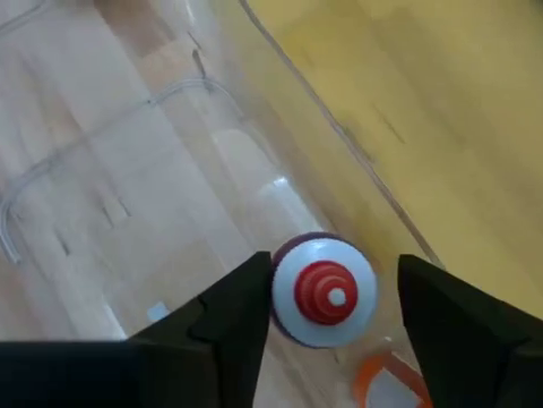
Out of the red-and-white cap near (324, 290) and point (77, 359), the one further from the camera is the red-and-white cap near (324, 290).
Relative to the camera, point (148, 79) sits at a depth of 0.22 metres.
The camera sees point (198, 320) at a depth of 0.07 metres.
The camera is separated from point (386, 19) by 0.22 metres.
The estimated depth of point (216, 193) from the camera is 0.20 metres.
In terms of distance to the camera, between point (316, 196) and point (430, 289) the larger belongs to point (316, 196).
